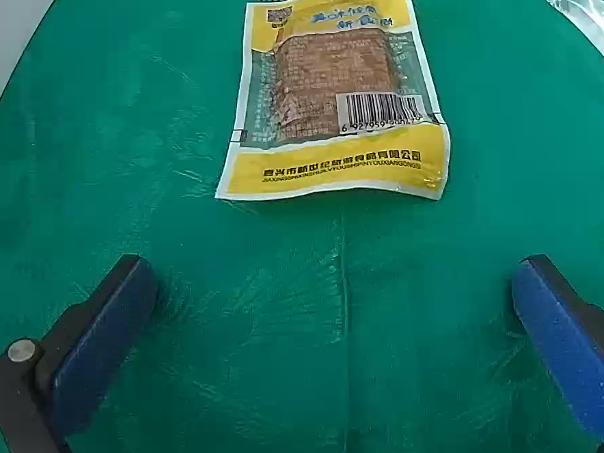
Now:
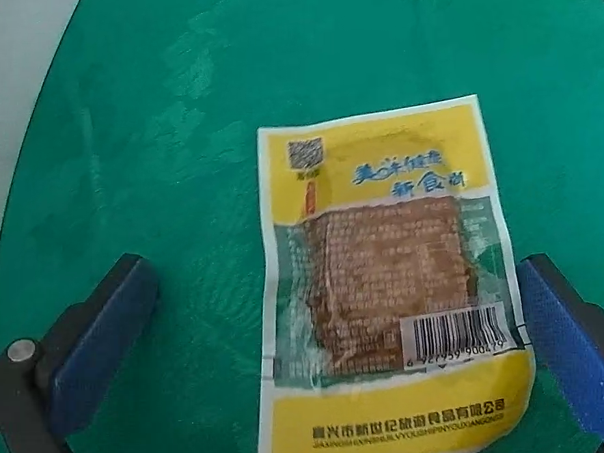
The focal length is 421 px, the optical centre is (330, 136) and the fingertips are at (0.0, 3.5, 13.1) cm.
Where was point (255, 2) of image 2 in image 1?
[197, 21]
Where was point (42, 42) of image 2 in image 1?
[4, 55]
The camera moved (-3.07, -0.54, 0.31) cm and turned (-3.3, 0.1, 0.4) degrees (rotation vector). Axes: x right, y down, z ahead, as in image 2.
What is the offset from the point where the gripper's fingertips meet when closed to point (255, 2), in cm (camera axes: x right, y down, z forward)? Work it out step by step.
Match in image 1: (197, 21)
Lens distortion: too large to triangulate
Depth ≈ 17.0 cm
Right of the camera ≈ -3.2 cm
Down from the camera ≈ -5.7 cm
Offset = (right, down, depth) - fingertips = (-3.2, -5.7, 17.0) - (0.0, 3.5, 13.1) = (-3.2, -9.2, 3.9) cm
Is that point where the fingertips would close? no
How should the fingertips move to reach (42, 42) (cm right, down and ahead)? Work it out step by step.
Match in image 1: (4, 55)
Lens distortion: too large to triangulate
Depth ≈ 14.7 cm
Right of the camera ≈ -12.4 cm
Down from the camera ≈ -4.1 cm
Offset = (right, down, depth) - fingertips = (-12.4, -4.1, 14.7) - (0.0, 3.5, 13.1) = (-12.4, -7.6, 1.6) cm
Is that point where the fingertips would close? no
